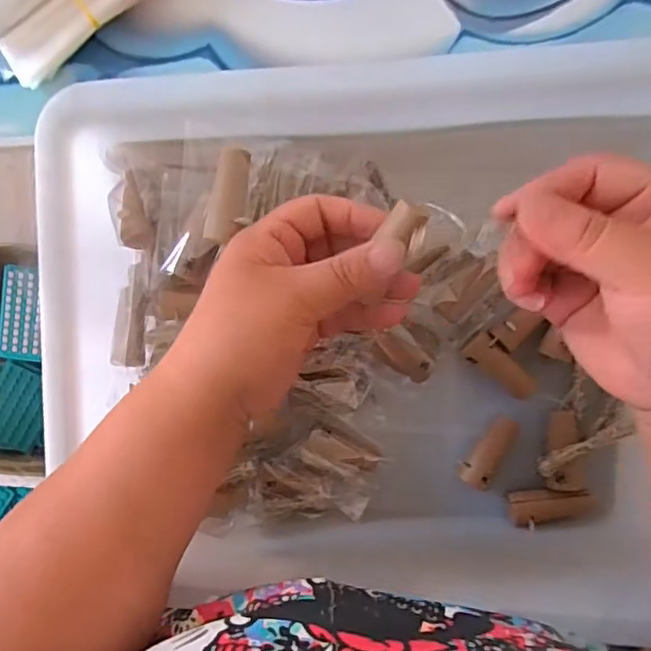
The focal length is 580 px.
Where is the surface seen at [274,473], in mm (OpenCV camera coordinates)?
(-37, 102, 390)

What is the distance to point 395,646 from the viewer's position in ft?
0.74

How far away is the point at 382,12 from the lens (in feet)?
1.16

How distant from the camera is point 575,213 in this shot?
0.24 metres

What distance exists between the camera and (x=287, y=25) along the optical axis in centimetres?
35.5

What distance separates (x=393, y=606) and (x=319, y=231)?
0.18m

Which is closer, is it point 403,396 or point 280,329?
point 280,329

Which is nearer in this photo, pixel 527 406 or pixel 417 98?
pixel 417 98

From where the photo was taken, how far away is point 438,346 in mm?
397

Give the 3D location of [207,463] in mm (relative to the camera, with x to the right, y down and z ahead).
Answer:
(-59, 68, 275)

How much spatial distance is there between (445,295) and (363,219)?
11.3 centimetres

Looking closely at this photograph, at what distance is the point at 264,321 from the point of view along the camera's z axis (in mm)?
257

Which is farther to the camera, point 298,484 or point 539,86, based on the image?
point 298,484

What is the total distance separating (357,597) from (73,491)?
0.14 meters

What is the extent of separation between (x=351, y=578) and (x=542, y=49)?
30.9 cm

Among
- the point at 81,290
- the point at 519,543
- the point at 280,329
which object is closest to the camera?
the point at 280,329

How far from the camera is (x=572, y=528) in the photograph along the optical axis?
1.275ft

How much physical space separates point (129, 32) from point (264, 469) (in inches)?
11.29

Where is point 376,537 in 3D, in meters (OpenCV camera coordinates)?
(0.030, 0.138, 0.374)

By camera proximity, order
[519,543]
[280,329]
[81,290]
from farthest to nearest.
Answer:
[519,543] → [81,290] → [280,329]

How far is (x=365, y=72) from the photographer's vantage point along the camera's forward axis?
35.5 cm

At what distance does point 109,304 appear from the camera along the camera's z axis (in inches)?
13.87

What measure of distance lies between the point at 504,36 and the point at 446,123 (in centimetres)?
5.2
